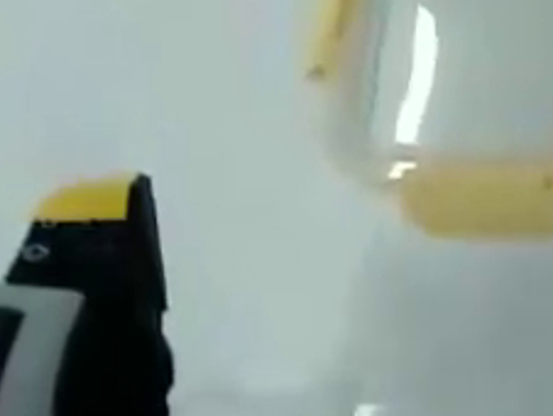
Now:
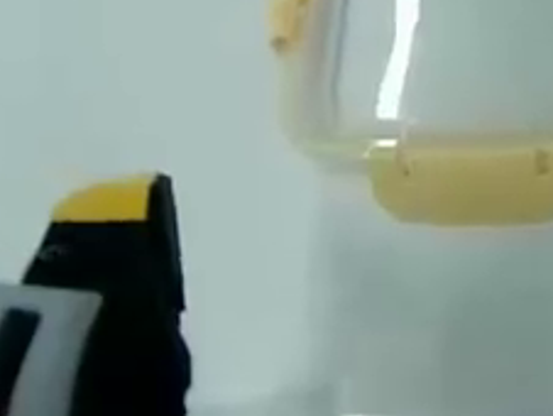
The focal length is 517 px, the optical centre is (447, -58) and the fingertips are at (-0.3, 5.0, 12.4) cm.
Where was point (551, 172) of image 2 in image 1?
out of view
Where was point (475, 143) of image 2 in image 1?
[492, 164]
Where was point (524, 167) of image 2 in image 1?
[533, 187]
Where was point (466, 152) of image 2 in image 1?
[481, 172]
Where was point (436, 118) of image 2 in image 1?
[460, 142]
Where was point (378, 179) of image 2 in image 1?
[406, 196]
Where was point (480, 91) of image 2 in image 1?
[501, 119]
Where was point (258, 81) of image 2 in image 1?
[291, 107]
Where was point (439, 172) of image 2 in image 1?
[458, 189]
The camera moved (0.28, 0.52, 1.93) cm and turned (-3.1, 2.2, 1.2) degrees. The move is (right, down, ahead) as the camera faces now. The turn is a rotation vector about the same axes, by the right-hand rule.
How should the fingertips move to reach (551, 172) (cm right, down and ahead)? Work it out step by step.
Match in image 1: out of view, so can't triangulate
Depth by eye ≈ 13.6 cm
Right of the camera ≈ 3.0 cm
Down from the camera ≈ 6.6 cm
Offset = (right, down, depth) − fingertips = (3.0, 6.6, 13.6) − (-0.3, 5.0, 12.4) = (3.3, 1.6, 1.2) cm
Would closing now pinch that exact spot? maybe
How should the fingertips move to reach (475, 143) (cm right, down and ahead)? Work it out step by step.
Match in image 1: (492, 164)
Lens distortion: too large to triangulate
Depth by eye ≈ 15.0 cm
Right of the camera ≈ 0.9 cm
Down from the camera ≈ 6.2 cm
Offset = (right, down, depth) − fingertips = (0.9, 6.2, 15.0) − (-0.3, 5.0, 12.4) = (1.2, 1.2, 2.6) cm
Would closing now pinch that exact spot? no
